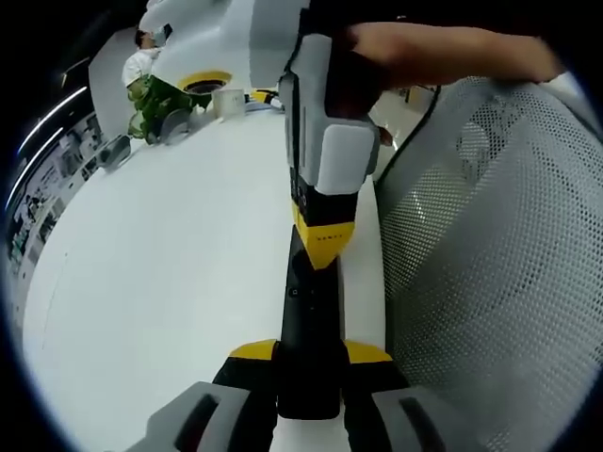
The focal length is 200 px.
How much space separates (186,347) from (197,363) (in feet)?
0.05

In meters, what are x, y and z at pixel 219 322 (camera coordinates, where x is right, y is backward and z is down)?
(-0.070, -0.131, 0.061)

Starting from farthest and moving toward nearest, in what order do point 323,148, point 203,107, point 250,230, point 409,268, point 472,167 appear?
point 203,107
point 250,230
point 409,268
point 472,167
point 323,148

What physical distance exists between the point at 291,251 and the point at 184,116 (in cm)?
50.8

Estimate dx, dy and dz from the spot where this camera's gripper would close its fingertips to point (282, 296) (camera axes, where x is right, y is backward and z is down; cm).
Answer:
(-2.0, -2.1, -0.9)

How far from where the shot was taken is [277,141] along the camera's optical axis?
314mm

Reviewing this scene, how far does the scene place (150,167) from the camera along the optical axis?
0.31m

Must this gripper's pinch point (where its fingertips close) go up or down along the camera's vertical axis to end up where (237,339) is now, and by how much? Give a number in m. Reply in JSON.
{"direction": "down", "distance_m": 0.020}

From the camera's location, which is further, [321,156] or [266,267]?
[266,267]

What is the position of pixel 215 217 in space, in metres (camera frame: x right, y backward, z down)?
(-0.106, -0.199, -0.026)

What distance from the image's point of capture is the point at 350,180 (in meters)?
0.08

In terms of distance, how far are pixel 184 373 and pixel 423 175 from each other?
0.864ft

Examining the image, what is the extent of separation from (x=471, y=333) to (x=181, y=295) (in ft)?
0.72

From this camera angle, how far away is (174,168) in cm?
28.8

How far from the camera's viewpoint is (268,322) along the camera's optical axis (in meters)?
0.13

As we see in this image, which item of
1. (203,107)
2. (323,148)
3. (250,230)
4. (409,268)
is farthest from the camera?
(203,107)

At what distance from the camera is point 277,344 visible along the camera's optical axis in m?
0.10

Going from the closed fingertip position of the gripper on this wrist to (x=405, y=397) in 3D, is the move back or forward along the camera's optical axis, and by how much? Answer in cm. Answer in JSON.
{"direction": "back", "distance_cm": 7.4}

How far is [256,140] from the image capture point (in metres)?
0.32

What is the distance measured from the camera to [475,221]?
10.1 centimetres

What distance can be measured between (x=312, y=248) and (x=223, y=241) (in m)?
0.11

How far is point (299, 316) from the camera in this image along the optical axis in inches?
4.57

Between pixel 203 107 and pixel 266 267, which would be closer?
pixel 266 267

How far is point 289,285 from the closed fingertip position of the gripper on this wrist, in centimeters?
2.7

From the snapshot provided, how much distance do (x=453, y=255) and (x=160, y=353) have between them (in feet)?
0.78

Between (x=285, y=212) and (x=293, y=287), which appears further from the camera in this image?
(x=285, y=212)

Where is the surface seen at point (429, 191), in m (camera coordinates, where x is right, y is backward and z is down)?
(0.103, -0.150, -0.044)
